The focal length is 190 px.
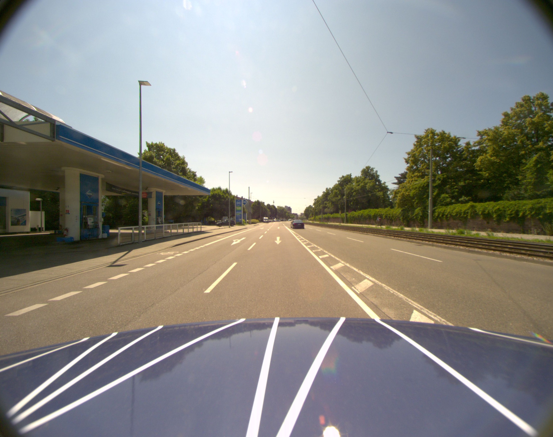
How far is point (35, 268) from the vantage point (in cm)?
694

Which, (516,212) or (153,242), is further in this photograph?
(516,212)

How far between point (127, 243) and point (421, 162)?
3879 centimetres

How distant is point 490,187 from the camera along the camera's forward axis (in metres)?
24.1

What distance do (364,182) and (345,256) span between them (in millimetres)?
53594

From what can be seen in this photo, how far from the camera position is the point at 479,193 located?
28.7m

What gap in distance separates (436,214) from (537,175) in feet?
29.1

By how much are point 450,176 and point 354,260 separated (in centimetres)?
2852

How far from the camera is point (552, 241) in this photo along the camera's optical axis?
12.6m

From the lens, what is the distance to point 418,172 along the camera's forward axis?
30260 mm

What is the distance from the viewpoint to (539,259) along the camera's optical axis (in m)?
7.70

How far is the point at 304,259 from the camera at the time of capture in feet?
26.2

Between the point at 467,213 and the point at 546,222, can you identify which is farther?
the point at 467,213

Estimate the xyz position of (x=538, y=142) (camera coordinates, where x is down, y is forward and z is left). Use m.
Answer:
(-8.85, 22.15, -29.75)

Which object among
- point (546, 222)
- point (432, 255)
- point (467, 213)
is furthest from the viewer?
point (467, 213)

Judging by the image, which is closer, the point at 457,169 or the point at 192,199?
the point at 457,169

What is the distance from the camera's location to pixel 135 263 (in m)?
8.12

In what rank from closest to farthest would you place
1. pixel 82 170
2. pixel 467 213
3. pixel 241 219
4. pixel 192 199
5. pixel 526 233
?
pixel 82 170, pixel 526 233, pixel 467 213, pixel 192 199, pixel 241 219

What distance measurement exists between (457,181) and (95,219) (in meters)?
39.0

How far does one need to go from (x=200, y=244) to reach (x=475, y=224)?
27432mm

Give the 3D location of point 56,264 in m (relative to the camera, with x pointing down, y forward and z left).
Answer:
(1.68, 7.45, 8.48)

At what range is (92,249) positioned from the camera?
429 inches

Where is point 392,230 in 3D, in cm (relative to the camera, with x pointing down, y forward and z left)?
(132, 2491, -1474)
